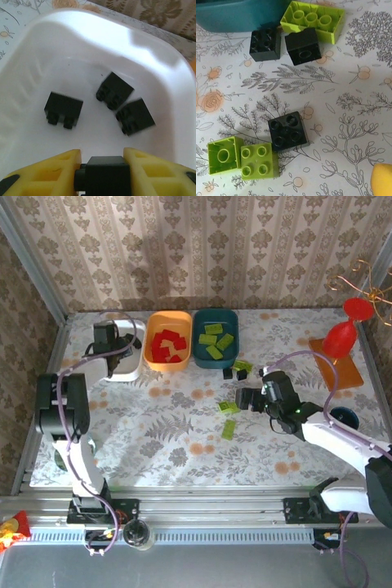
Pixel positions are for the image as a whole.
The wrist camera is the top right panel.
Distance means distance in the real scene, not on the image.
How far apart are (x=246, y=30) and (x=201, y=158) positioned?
16.3 centimetres

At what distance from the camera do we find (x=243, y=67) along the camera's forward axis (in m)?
0.24

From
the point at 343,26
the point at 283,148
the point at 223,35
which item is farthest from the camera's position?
the point at 223,35

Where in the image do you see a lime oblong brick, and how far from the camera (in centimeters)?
[312,21], 21.7 centimeters

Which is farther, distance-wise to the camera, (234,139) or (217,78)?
(217,78)

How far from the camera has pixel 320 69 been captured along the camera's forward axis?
0.22 metres

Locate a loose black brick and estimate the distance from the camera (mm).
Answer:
(288, 130), 186 mm

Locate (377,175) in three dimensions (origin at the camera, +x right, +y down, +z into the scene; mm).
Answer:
(37, 35, 92)

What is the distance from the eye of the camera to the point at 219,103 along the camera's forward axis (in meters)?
0.24

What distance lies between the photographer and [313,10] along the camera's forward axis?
0.755 ft

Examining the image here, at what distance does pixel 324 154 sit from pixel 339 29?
0.13 meters

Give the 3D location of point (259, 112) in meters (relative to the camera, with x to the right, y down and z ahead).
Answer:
(-0.038, 0.016, 0.220)

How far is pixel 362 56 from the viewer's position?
21.5cm

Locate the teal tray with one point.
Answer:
[215, 12]

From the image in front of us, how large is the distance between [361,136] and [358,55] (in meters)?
0.09

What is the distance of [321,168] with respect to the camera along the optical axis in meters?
0.19

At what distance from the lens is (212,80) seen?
0.25 metres

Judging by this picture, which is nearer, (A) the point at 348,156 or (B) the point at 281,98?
(A) the point at 348,156

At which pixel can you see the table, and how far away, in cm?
(379, 79), 20.3 cm

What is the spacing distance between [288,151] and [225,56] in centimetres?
15.0

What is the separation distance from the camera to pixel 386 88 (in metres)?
0.20
